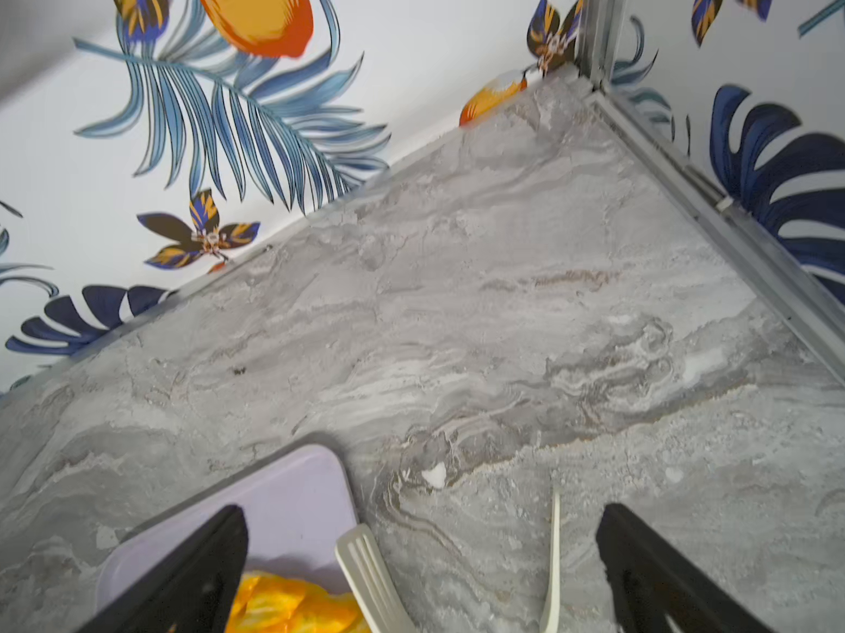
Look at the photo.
Input: How long is a straight line from the fingertips to the lilac tray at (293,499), in cm? Round it. Digits only.
Output: 28
